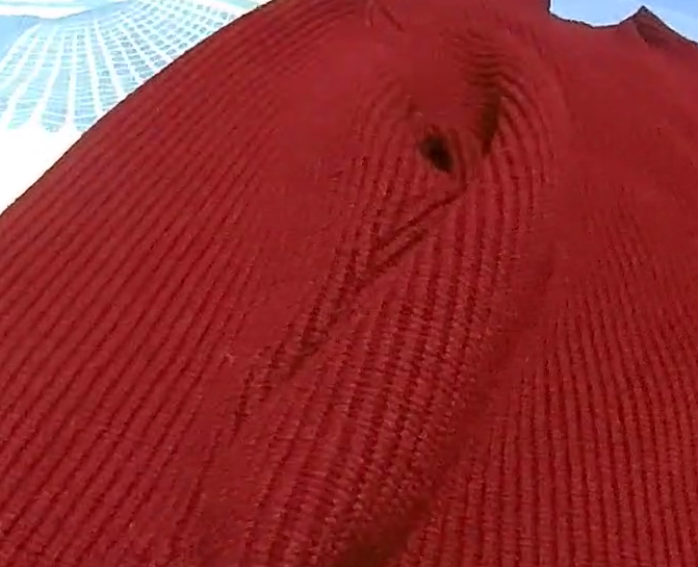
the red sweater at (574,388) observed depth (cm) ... 21.4
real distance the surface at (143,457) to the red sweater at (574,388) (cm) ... 12.2
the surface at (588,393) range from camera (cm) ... 21.3
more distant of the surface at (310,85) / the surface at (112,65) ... surface at (112,65)
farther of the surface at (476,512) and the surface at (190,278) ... surface at (190,278)
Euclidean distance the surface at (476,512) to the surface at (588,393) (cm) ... 6.0
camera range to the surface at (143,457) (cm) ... 16.0
